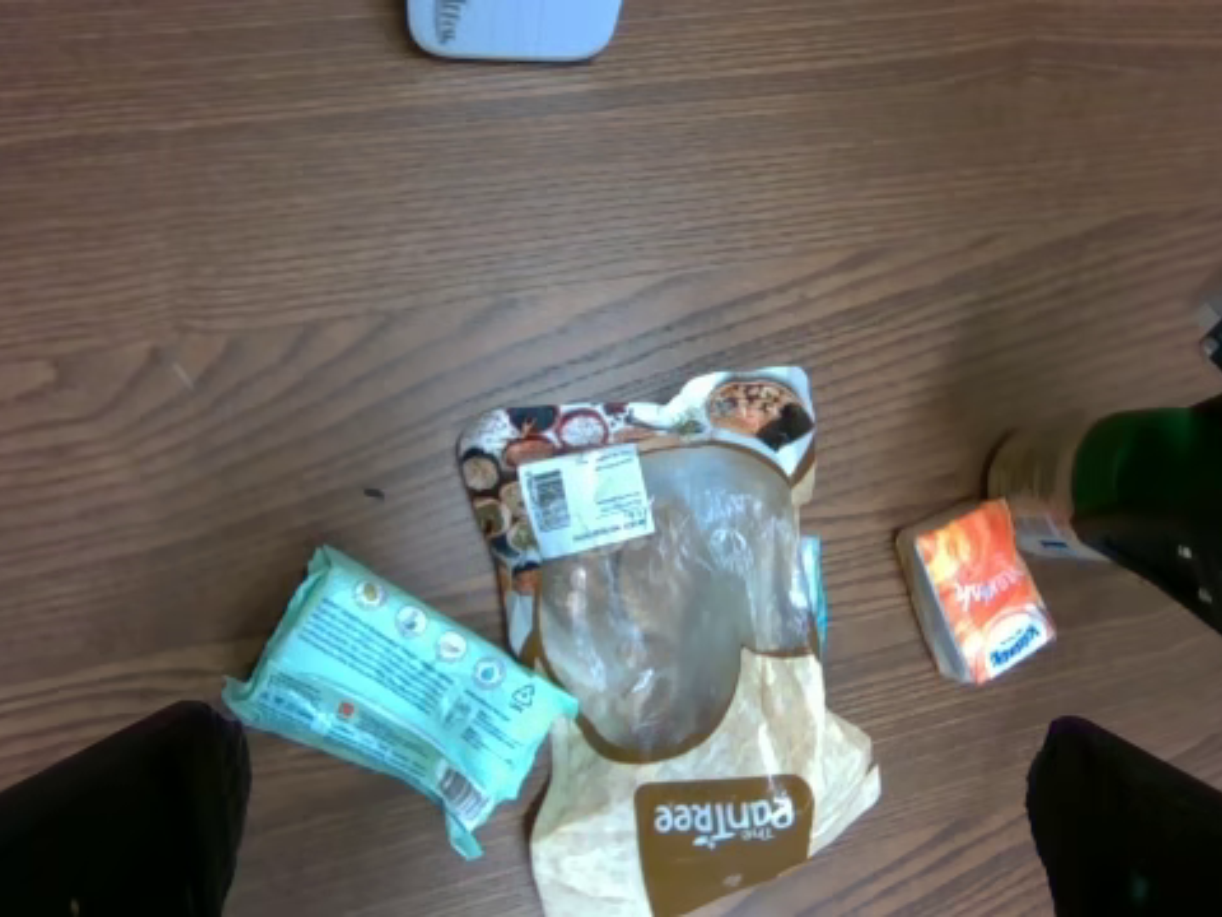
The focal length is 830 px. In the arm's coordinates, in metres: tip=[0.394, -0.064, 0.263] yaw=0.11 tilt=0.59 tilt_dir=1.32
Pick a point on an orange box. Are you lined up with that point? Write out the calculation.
Orange box: at (976, 599)
Spot straight below the gripper: (482, 595)
Gap right in the picture ≈ 0.223 m
Gap up in the picture ≈ -0.002 m
Picture right, in the arm's axes = (cos(yaw), sin(yaw)) = (cos(0.11), sin(0.11)) = (0.994, 0.110)
Picture up, in the arm's axes = (-sin(yaw), cos(yaw)) = (-0.110, 0.994)
Move = gap right * picture right + gap up * picture up = 0.223 * (0.994, 0.110) + (-0.002) * (-0.110, 0.994) = (0.222, 0.023) m
New position = tip + move = (0.394, -0.064) + (0.222, 0.023) = (0.616, -0.041) m
Distance to move = sqrt(0.222^2 + 0.023^2) = 0.223 m
Lined up (within 0.02 m)? 0.223 >= 0.02, so no
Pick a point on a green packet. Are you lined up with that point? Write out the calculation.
Green packet: at (383, 686)
Spot straight below the gripper: (482, 595)
Gap right in the picture ≈ -0.039 m
Gap up in the picture ≈ -0.034 m
Picture right, in the arm's axes = (cos(yaw), sin(yaw)) = (cos(0.11), sin(0.11)) = (0.994, 0.110)
Picture up, in the arm's axes = (-sin(yaw), cos(yaw)) = (-0.110, 0.994)
Move = gap right * picture right + gap up * picture up = -0.039 * (0.994, 0.110) + (-0.034) * (-0.110, 0.994) = (-0.035, -0.038) m
New position = tip + move = (0.394, -0.064) + (-0.035, -0.038) = (0.359, -0.102) m
Distance to move = sqrt((-0.035)^2 + (-0.038)^2) = 0.052 m
Lined up (within 0.02 m)? 0.052 >= 0.02, so no
